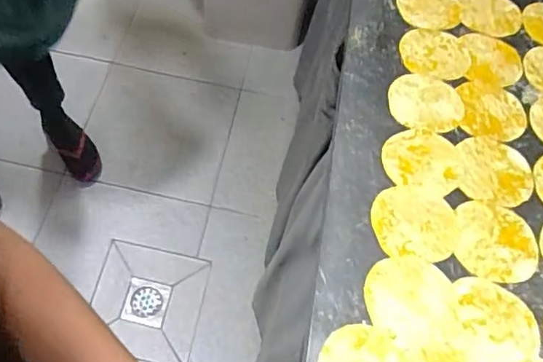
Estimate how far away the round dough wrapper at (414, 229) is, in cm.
57.1
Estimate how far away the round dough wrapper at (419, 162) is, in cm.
61.5
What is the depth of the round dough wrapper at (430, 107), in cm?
66.2
